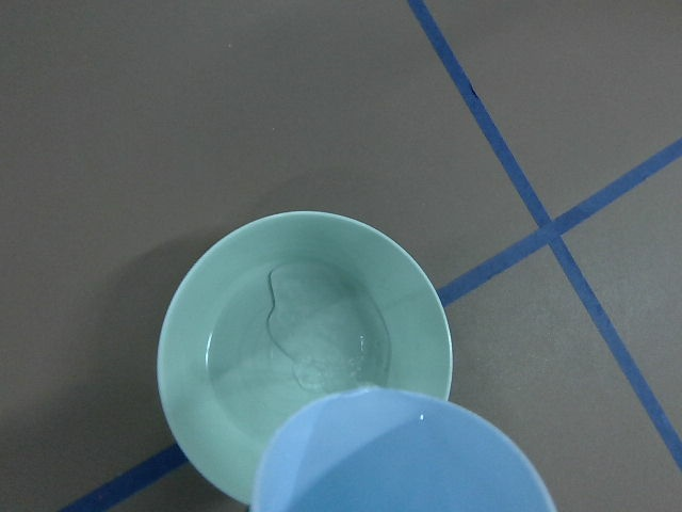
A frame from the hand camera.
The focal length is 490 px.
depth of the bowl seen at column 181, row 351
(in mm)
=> Roughly 202 millimeters from the viewpoint.
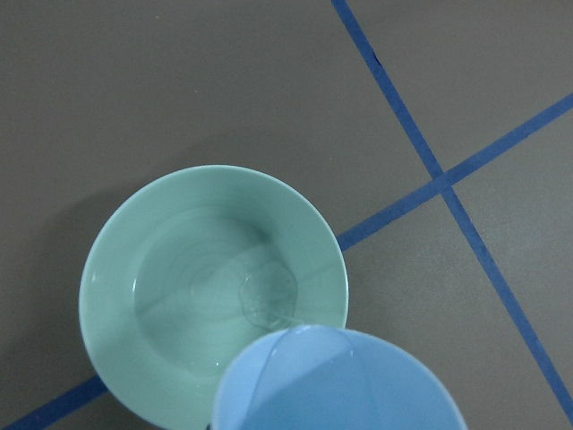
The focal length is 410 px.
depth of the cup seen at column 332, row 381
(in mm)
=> Roughly 175 millimeters from the viewpoint.
